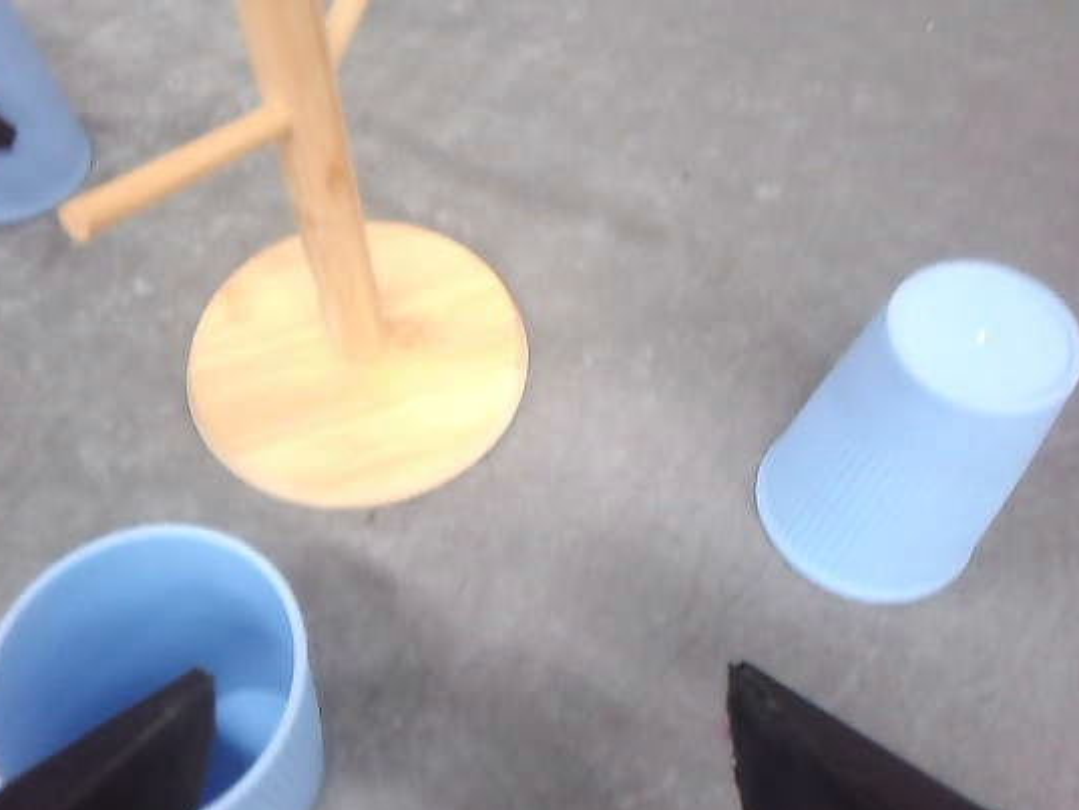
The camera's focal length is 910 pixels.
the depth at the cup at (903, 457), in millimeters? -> approx. 286 mm
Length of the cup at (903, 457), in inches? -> approx. 5.0 in
